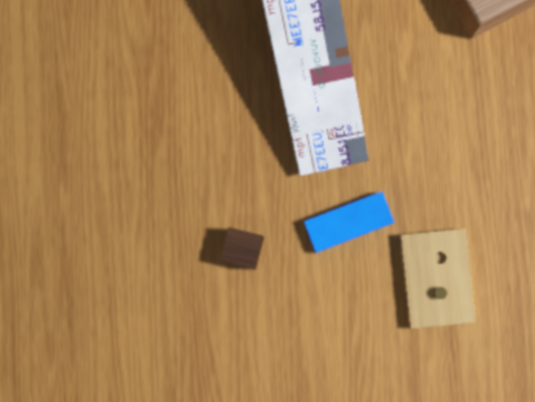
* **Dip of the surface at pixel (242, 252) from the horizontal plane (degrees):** 0°
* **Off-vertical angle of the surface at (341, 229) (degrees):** 90°
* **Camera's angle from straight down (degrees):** 6°
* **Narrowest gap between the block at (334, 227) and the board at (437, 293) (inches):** 0.4 in
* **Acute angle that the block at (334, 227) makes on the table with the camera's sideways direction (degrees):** 21°
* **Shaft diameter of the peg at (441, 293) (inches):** 0.4 in
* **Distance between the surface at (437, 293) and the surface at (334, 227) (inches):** 3.6 in
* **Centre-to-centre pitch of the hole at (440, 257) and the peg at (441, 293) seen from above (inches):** 1.0 in
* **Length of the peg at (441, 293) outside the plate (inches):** 0.3 in
